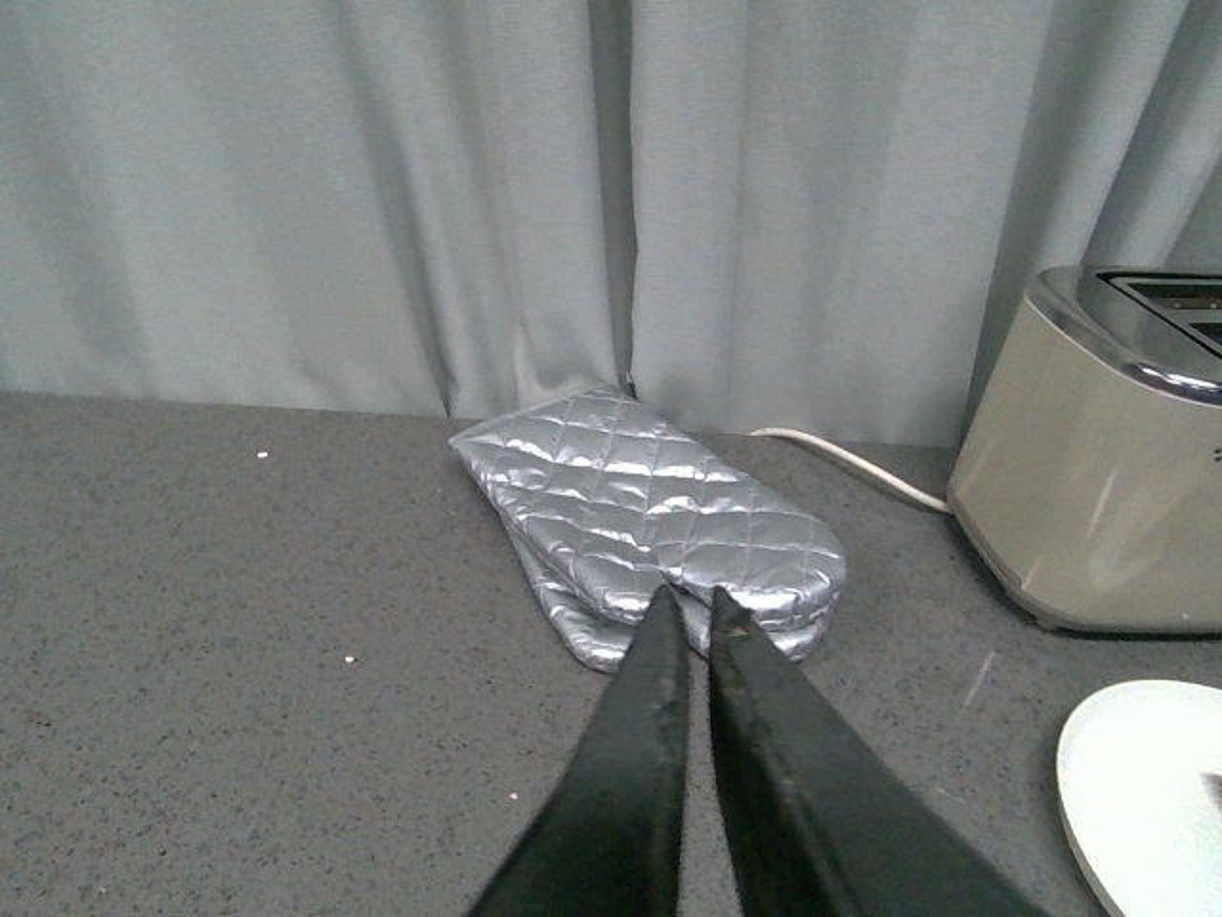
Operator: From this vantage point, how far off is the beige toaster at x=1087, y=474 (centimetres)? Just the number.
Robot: 41.4
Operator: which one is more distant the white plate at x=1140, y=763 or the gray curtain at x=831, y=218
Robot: gray curtain
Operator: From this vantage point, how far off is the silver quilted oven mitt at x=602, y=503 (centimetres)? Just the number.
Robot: 50.0
